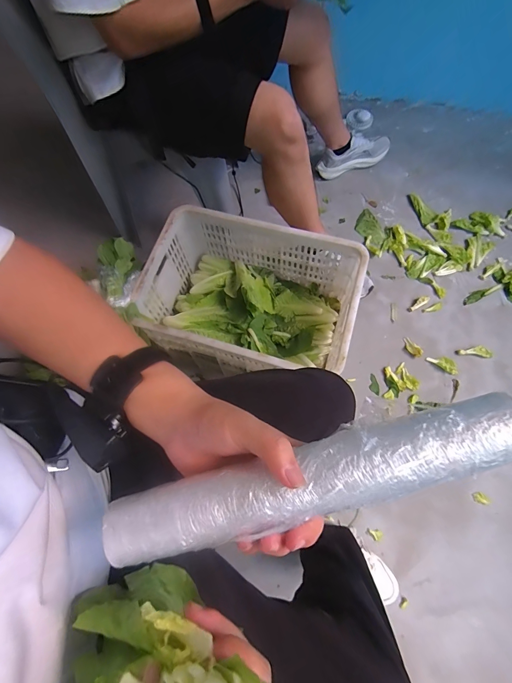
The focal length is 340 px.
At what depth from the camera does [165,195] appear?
1.241m

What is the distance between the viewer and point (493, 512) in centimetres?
88.3

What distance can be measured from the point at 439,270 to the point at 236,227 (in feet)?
2.273

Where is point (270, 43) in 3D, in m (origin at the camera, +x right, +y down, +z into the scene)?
(0.034, -0.672, 0.758)

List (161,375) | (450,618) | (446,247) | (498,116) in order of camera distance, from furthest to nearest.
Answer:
(498,116) → (446,247) → (450,618) → (161,375)

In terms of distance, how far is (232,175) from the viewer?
1.247 m

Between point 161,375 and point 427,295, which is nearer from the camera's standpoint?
point 161,375

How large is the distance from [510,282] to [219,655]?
1277 mm

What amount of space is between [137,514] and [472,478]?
99.9 cm

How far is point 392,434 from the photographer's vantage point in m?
0.229

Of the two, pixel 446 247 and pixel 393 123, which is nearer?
pixel 446 247

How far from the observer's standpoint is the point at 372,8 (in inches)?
44.46

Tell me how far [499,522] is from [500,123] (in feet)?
4.737

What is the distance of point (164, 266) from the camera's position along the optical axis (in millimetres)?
942

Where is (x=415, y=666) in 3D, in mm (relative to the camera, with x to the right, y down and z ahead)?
(372, 760, 786)

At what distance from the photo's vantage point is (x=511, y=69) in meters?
1.274

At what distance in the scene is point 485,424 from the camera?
0.220 meters

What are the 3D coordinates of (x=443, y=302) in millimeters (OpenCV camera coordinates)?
(607, -127, 1085)

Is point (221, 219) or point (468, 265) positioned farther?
point (468, 265)

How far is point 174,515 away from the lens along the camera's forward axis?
230 millimetres

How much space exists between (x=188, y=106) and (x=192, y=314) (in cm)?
50.9

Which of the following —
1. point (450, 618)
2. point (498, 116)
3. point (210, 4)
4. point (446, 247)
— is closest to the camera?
point (210, 4)

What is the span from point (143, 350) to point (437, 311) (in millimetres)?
1038
